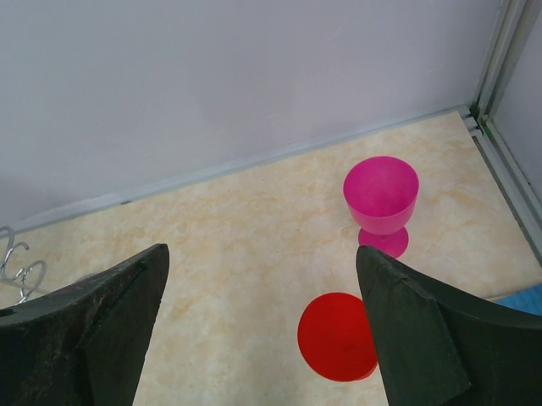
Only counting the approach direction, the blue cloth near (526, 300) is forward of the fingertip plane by 9.2cm.
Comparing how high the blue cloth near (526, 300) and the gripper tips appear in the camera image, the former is lower.
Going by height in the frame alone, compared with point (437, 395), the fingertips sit higher.
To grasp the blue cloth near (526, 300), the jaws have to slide right.
